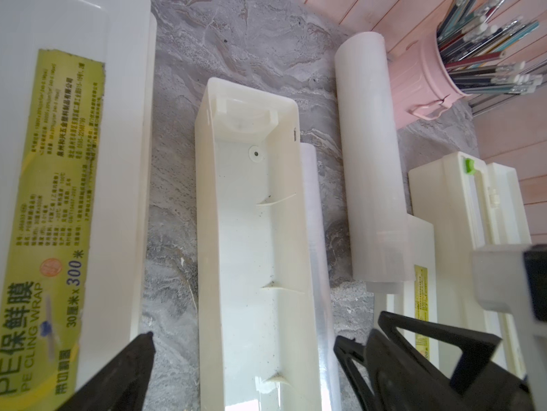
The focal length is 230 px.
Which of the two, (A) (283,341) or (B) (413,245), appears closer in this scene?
(A) (283,341)

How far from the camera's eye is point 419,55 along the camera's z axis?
295mm

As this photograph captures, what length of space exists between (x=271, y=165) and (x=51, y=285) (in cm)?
21.2

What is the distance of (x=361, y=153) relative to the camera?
0.300 metres

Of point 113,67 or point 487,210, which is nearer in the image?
point 113,67

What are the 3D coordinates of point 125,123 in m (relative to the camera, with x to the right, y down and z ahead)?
(-0.084, -0.043, 0.126)

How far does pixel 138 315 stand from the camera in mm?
122

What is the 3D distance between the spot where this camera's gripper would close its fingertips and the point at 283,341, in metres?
0.165

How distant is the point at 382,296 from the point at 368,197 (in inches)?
4.76

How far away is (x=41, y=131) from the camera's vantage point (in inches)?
4.18

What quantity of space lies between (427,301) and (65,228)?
1.274 feet

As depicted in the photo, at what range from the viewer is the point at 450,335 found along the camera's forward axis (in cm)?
16.4

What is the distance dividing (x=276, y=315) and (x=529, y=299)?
0.190 metres

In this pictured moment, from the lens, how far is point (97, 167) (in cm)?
11.5

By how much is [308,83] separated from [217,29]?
0.135 metres

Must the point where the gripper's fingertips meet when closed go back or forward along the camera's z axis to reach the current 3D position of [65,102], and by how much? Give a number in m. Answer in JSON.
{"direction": "forward", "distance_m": 0.019}

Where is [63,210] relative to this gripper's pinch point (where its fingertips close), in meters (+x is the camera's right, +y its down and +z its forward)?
(-0.096, -0.050, 0.012)

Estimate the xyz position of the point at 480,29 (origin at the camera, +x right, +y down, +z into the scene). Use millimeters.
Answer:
(210, -168, 253)

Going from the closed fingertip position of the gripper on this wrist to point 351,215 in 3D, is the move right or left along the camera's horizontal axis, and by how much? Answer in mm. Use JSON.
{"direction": "right", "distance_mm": 105}

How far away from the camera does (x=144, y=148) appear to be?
0.133 meters

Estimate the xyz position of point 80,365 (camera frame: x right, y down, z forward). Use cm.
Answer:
(-8.9, 6.9, 9.8)

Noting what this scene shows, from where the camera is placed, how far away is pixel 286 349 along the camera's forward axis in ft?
0.766

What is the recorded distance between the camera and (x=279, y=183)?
0.255 metres

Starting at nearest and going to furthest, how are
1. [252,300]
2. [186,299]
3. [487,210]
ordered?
[186,299], [252,300], [487,210]

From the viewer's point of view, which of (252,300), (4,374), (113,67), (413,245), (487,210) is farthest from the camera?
(487,210)

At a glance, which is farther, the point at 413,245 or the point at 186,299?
the point at 413,245

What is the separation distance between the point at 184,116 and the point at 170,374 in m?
0.225
